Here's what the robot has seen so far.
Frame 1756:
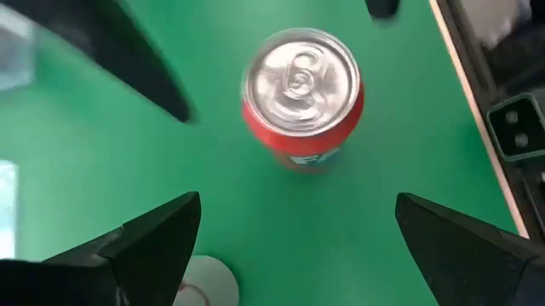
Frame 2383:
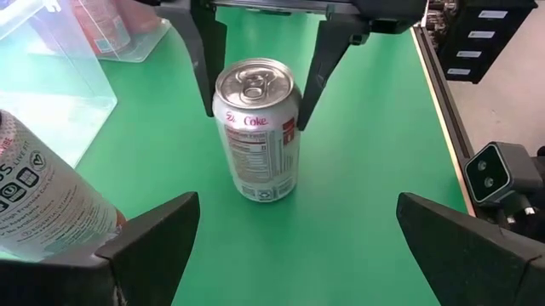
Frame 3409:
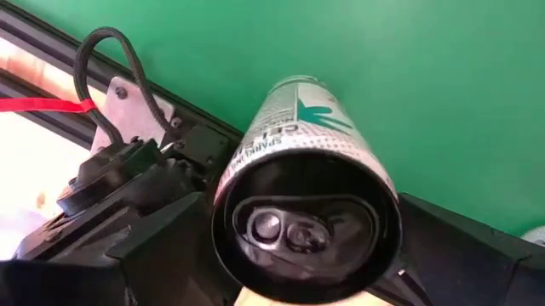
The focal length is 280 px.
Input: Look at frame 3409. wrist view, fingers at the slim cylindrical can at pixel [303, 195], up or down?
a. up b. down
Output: a
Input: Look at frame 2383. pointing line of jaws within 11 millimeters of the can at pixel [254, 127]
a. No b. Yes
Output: a
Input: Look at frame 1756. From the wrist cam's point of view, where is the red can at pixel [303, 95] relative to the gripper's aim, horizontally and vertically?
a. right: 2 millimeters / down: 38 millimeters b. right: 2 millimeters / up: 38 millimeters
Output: b
